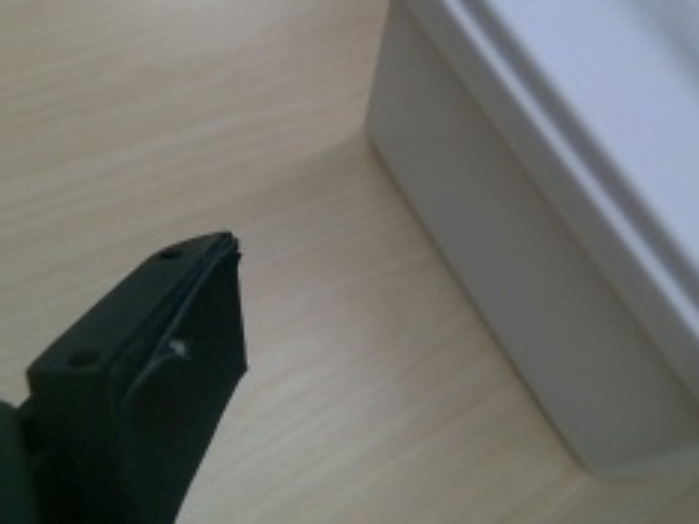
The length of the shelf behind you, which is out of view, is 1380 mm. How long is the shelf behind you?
The shelf behind me is 1380 mm long.

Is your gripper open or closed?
Can't tell; only one finger is clearly visible

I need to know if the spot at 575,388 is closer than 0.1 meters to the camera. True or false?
false

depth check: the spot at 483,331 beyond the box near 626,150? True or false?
true

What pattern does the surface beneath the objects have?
Light wood grain

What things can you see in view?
Black gripper finger, grey-white box-like object, wooden surface

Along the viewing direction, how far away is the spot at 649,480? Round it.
0.29 meters or so.

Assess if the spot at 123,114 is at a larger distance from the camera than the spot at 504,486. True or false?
true

